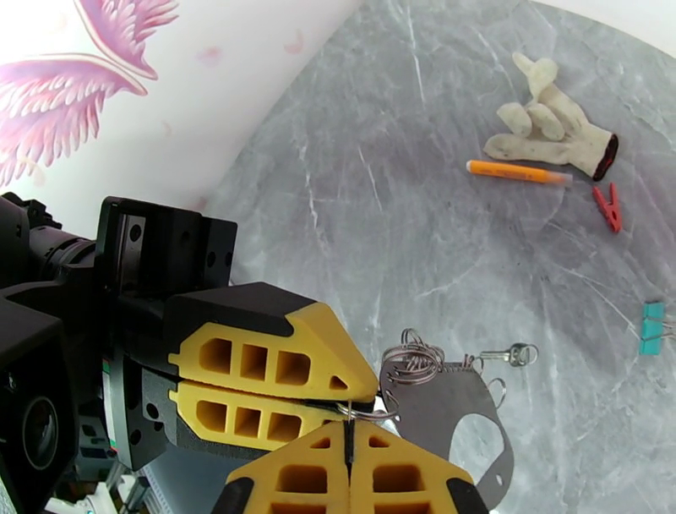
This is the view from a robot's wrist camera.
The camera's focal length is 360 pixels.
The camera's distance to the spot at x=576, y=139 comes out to 33 cm.
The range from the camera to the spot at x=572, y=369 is 29 cm.
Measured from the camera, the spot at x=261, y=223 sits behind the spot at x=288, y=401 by 48 cm.
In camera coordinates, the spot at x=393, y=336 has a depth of 41 cm.
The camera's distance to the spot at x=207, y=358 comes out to 10 cm.
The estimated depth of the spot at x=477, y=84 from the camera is 44 cm.
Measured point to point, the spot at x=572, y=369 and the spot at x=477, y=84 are 39 cm apart.
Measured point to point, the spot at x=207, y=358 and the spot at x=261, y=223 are 50 cm apart.
